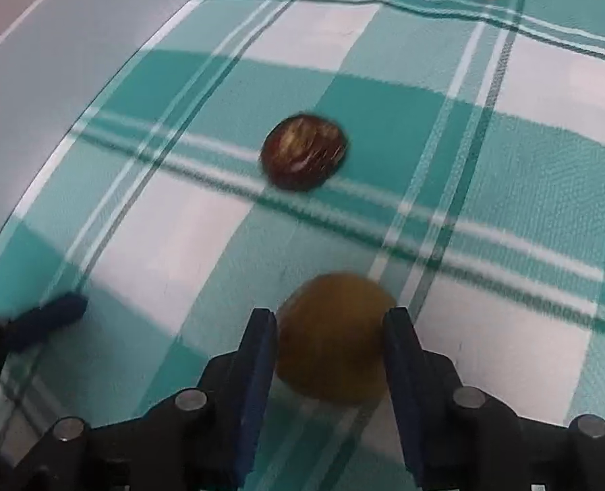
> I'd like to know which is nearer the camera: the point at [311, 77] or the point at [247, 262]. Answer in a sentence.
The point at [247, 262] is closer to the camera.
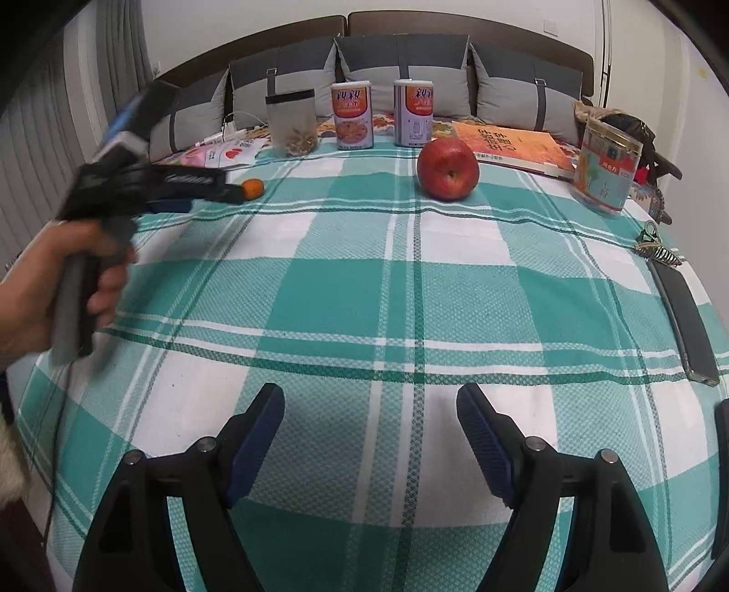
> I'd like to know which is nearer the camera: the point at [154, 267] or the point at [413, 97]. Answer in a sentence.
The point at [154, 267] is closer to the camera.
